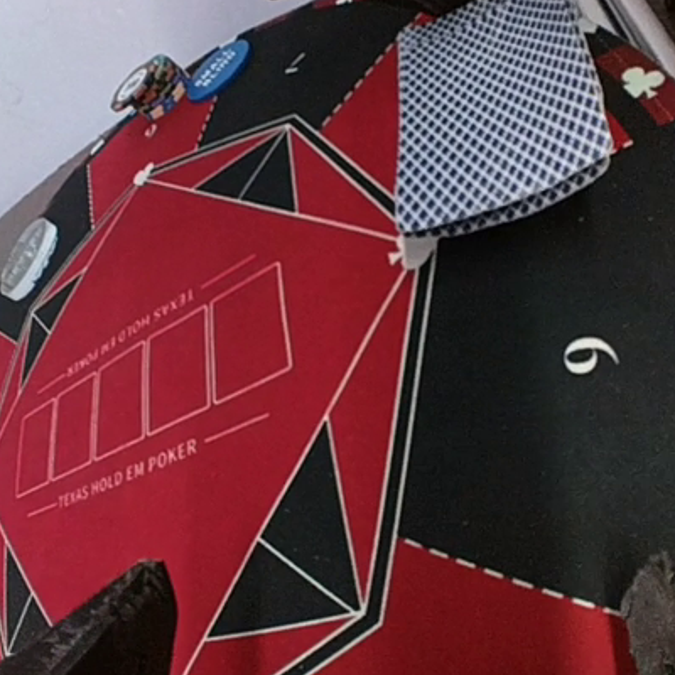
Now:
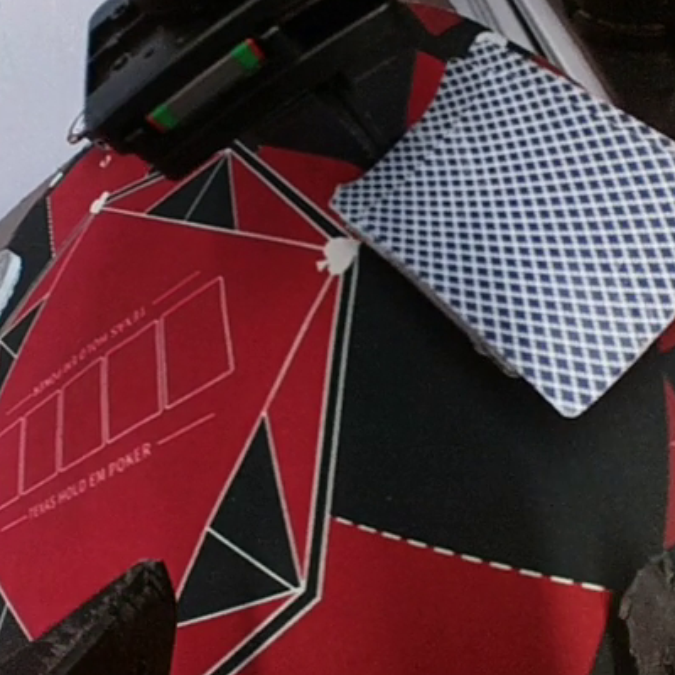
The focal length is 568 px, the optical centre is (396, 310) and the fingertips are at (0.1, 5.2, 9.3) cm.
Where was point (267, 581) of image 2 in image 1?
[324, 601]
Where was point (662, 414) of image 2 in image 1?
out of view
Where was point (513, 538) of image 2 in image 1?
[598, 574]
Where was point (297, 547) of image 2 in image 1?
[359, 567]
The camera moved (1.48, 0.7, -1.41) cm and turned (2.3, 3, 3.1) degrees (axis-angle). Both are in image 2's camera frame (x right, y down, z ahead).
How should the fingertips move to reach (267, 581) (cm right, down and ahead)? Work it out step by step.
In image 1: (324, 601)
Lens distortion: large, but it has little effect on this depth
With the camera's turn undone = (324, 601) rotated by (-2.3, -3, -3.1) degrees = (309, 637)
Shift in y = 637 − 581 = 56 px
Pixels from centre = 637 − 310 = 327 px
Depth = (focal length × move down − pixels from centre × move ahead) / shift = (568 × 0.7 − 327 × (-1.41)) / 56 = (397.6 − (-461.07)) / 56 = 858.67 / 56 = 15.3 cm
Right of the camera ≈ -3.8 cm
Down from the camera ≈ 8.0 cm
From the fingertips = (right, down, depth) − fingertips = (-3.8, 8.0, 15.3) − (0.1, 5.2, 9.3) = (-3.9, 2.8, 6.0) cm
Would the fingertips close on that exact spot? no
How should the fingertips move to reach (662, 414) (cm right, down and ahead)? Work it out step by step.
In image 1: out of view, so can't triangulate
Depth ≈ 12.3 cm
Right of the camera ≈ 6.3 cm
Down from the camera ≈ 2.5 cm
From the fingertips = (right, down, depth) − fingertips = (6.3, 2.5, 12.3) − (0.1, 5.2, 9.3) = (6.2, -2.7, 3.0) cm
Would the fingertips close on that exact spot? no
